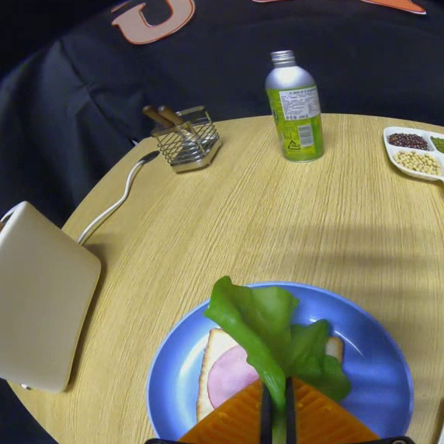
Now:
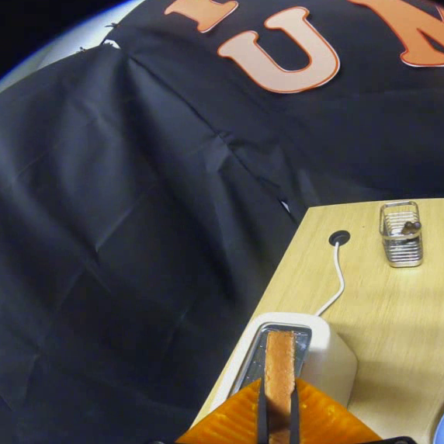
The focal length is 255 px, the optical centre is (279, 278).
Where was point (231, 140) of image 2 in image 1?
[94, 88]
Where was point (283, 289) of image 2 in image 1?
[81, 212]
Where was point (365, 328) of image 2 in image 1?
[125, 236]
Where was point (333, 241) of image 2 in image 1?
[140, 161]
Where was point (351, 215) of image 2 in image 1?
hidden
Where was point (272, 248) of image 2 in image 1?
hidden
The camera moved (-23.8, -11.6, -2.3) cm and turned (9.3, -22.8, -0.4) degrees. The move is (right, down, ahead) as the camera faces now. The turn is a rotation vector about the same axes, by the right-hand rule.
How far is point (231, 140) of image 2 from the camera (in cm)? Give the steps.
In image 1: (94, 88)
Lens distortion: too large to triangulate
Estimated depth ≈ 80.4 cm
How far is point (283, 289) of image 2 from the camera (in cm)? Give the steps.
In image 1: (81, 212)
Lens distortion: too large to triangulate
Estimated depth ≈ 60.3 cm
